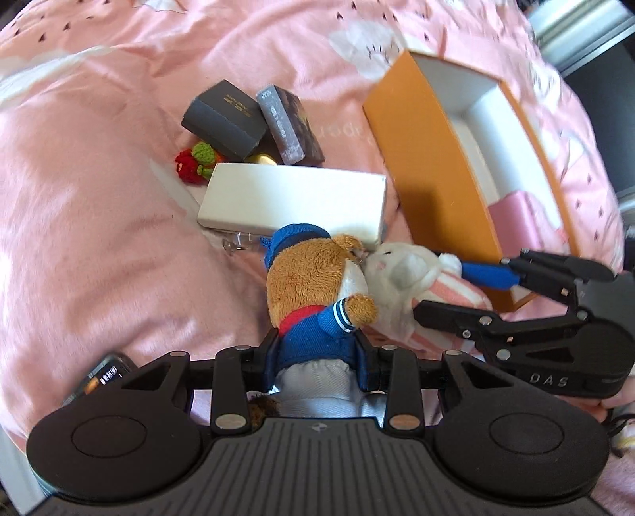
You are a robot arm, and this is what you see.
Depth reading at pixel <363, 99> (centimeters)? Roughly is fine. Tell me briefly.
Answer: Roughly 34 cm from the viewpoint.
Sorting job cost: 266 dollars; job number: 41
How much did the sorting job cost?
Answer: 266 dollars
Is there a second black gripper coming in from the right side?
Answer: Yes, another black gripper reaches in from the right.
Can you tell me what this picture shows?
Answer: Two black grippers reach over a pink bedspread with a brown plush bear, a pale plush toy, an open orange box and several smaller boxes on it.
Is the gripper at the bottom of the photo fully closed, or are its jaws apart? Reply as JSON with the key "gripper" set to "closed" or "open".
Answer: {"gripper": "open"}
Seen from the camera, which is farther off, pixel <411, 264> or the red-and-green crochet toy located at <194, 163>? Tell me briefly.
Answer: The red-and-green crochet toy located at <194, 163>.
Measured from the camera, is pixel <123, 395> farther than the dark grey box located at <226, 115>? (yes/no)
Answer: No
